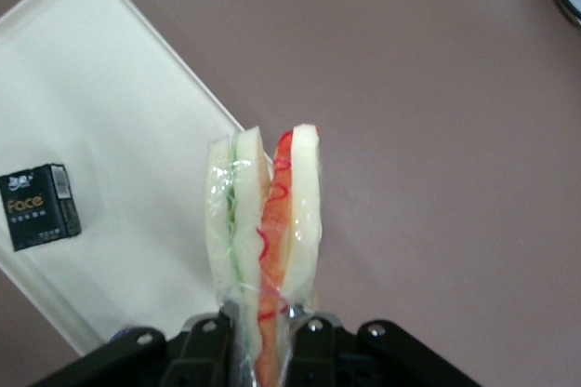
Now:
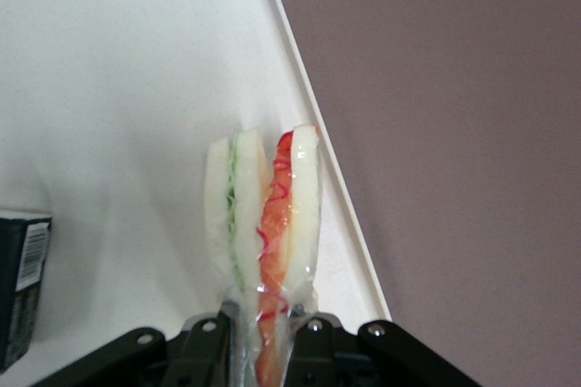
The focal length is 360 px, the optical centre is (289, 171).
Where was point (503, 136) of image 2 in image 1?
[294, 20]
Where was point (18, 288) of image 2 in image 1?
[59, 197]
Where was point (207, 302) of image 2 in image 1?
[160, 178]
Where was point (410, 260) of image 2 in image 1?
[265, 113]
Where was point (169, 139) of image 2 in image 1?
[105, 102]
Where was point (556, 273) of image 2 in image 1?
[361, 87]
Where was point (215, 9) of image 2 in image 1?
[98, 23]
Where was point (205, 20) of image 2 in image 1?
[96, 31]
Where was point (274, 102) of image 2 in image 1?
[152, 59]
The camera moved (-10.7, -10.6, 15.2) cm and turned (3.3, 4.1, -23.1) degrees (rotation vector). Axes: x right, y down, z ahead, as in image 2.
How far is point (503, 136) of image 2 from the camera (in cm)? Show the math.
Match in image 1: (294, 20)
Lens distortion: small
With the camera's turn undone = (294, 20) rotated by (-3.3, -4.1, 23.1) degrees = (322, 52)
Parallax in x = 322 - 503 = -181 px
Pixels from centre = 322 - 289 = 33 px
Depth = (focal length * move right - pixels from centre * move ahead) / parallax = (360 * (-10.7) - 33 * 15.2) / (-181) = (-3852 - 501.6) / (-181) = -4353.6 / (-181) = 24.1 cm
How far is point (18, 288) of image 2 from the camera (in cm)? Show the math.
Match in image 1: (59, 197)
Lens distortion: small
With the camera's turn undone = (59, 197) rotated by (-3.3, -4.1, 23.1) degrees = (27, 117)
Parallax in y = 117 - 288 = -171 px
Pixels from centre = 117 - 171 = -54 px
Depth = (focal length * move down - pixels from centre * move ahead) / parallax = (360 * (-10.6) - (-54) * 15.2) / (-171) = (-3816 - (-820.8)) / (-171) = -2995.2 / (-171) = 17.5 cm
